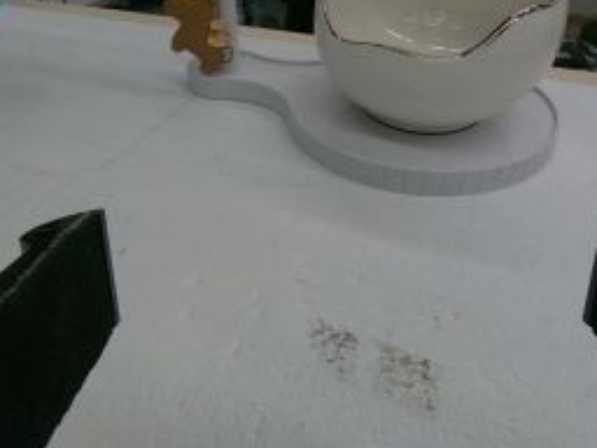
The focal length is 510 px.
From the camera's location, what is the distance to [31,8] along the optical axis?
0.538 meters

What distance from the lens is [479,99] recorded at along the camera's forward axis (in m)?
0.252

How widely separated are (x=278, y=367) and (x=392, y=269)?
2.79 inches

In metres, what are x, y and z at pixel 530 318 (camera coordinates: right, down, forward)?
(0.094, 0.038, 0.205)

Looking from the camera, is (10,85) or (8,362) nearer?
(8,362)

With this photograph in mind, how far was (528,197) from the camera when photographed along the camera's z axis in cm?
26.7

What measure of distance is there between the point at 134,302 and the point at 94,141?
14.6 cm

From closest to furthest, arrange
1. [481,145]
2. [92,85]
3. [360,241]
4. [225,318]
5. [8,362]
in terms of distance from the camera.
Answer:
1. [8,362]
2. [225,318]
3. [360,241]
4. [481,145]
5. [92,85]

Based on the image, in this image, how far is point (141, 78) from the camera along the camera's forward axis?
1.272ft

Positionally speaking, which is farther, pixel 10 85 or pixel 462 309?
pixel 10 85

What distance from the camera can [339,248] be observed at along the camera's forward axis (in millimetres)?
238

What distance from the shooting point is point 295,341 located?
0.196 meters

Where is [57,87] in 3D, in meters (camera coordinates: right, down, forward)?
(-0.182, -0.103, 0.376)

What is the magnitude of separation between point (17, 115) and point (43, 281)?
32.4 centimetres

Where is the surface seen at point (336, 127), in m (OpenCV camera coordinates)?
(0.023, -0.057, 0.298)

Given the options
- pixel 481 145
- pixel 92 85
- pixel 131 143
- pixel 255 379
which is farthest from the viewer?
pixel 92 85

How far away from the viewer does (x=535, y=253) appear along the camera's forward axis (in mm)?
235

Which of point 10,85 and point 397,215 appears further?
point 10,85

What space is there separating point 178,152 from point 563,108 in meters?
0.260

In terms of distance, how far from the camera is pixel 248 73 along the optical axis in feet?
1.172

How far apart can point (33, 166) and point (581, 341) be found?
0.291m

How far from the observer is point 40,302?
0.069m

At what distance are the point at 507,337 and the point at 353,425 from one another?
2.85 inches
